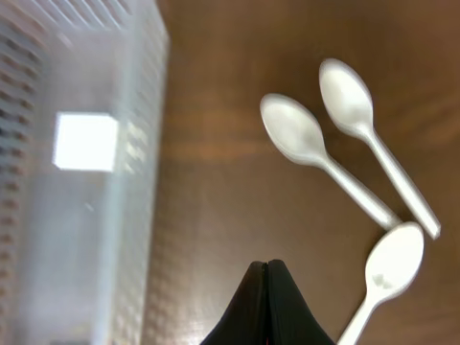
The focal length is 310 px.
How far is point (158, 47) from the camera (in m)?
0.263
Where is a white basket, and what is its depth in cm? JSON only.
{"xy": [60, 57], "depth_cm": 27.5}
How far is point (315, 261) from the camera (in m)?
0.257
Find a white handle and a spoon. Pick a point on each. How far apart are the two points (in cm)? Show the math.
White handle: pixel (372, 205), depth ≈ 26.2 cm
Spoon: pixel (346, 96), depth ≈ 27.0 cm
Offset across the image ≈ 9.6 cm
Depth offset = 27.0 - 26.2 = 0.8 cm
Straight-line distance = √(offset across the image² + depth offset²) = √(9.6² + 0.8²) = 9.6 cm
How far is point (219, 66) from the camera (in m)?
0.276
